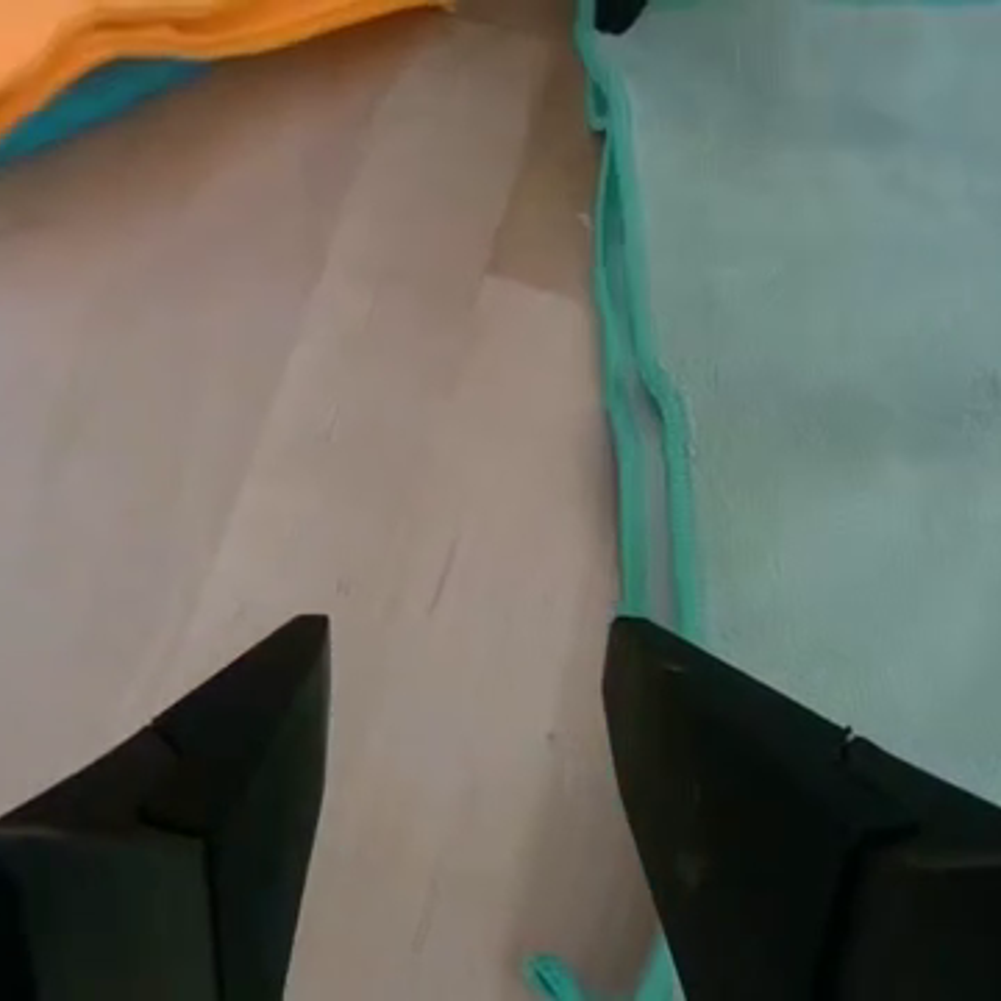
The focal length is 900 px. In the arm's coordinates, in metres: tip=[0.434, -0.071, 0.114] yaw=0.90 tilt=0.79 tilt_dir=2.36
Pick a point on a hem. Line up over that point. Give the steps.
Hem: at (635, 443)
Spot straight below the gripper: (385, 793)
Gap right in the image ≈ 0.069 m
Gap up in the image ≈ 0.093 m
Image right, in the arm's axes = (cos(yaw), sin(yaw)) = (cos(0.90), sin(0.90)) = (0.622, 0.783)
Image up, in the arm's axes = (-sin(yaw), cos(yaw)) = (-0.783, 0.622)
Move = gap right · image right + gap up · image up = 0.069 · (0.622, 0.783) + 0.093 · (-0.783, 0.622) = (-0.030, 0.112) m
Goal = tip + move = (0.434, -0.071) + (-0.030, 0.112) = (0.404, 0.041) m
Distance to move = √((-0.030)² + 0.112²) = 0.116 m
Lined up to begin with (within 0.02 m)? 0.116 ≥ 0.02, so no
